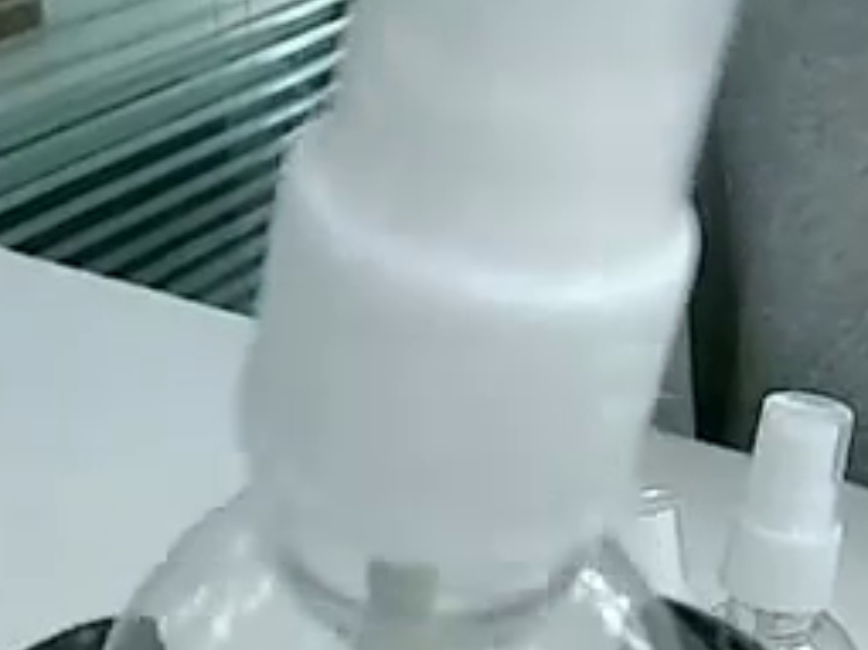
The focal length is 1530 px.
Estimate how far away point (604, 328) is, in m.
0.09
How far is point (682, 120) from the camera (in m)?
0.09
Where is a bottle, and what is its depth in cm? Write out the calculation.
Location: (781, 559)
Edges: (727, 558), (840, 553)
Apparent span = √((840 − 727)² + (558 − 553)²) = 113 px
Actual span ≈ 2.2 cm
Distance = focal length × actual span / apparent span = 1530 × 2.2 / 113 = 29.8 cm
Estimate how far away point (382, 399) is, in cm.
9.2
